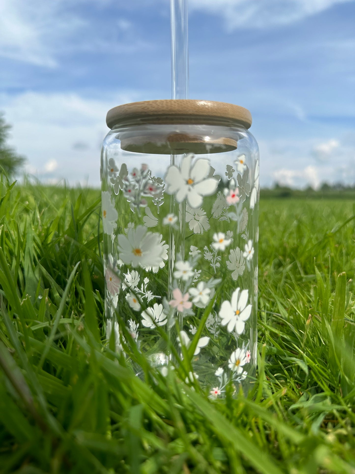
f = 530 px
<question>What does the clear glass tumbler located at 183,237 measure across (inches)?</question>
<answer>3.1 in</answer>
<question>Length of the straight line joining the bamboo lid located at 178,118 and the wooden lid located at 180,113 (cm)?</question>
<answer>0.3 cm</answer>
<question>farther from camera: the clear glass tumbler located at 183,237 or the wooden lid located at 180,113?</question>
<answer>the clear glass tumbler</answer>
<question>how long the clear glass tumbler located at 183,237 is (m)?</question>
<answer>0.153 m</answer>
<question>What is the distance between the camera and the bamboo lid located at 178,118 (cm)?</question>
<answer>24.1 cm</answer>
